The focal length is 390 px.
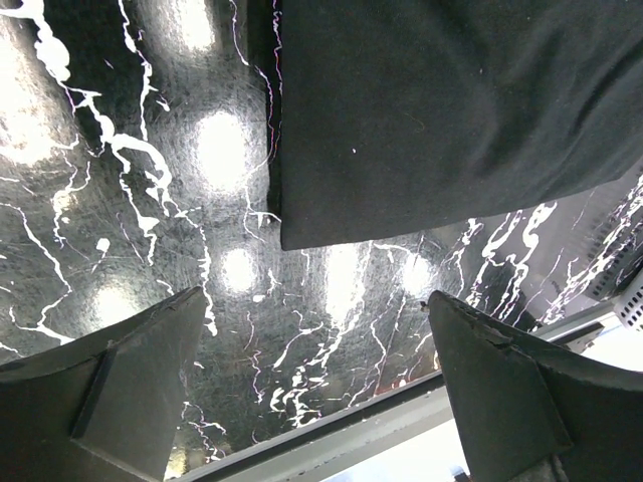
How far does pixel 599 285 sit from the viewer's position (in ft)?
1.533

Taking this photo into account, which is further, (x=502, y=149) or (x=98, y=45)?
(x=502, y=149)

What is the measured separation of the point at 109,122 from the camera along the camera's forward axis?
0.140 m

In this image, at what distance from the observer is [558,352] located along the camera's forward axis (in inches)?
3.28

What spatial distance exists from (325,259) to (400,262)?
0.062 m

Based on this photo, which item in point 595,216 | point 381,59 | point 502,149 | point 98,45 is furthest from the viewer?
point 595,216

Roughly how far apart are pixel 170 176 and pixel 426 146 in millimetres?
109

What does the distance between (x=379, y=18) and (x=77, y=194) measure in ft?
0.433

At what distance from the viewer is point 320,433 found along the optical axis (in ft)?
1.322

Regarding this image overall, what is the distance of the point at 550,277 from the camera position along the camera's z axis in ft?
1.284

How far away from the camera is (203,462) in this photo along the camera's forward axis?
1.098 ft

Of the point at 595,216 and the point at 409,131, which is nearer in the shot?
the point at 409,131

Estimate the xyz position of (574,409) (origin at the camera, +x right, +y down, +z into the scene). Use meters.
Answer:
(0.043, 0.028, 0.066)

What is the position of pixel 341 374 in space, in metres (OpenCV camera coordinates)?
(0.016, 0.111, 0.336)

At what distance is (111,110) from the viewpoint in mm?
139

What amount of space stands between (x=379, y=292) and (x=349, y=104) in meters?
0.158

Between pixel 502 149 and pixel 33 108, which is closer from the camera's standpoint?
pixel 33 108

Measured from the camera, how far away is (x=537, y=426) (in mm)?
76

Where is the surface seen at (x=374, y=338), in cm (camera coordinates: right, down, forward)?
(4.2, 7.7, 32.0)

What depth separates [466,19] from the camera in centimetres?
14.8

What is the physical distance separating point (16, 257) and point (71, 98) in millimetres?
72

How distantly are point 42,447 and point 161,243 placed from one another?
0.415 ft

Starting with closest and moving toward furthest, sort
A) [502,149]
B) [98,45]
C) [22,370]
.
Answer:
[22,370] < [98,45] < [502,149]
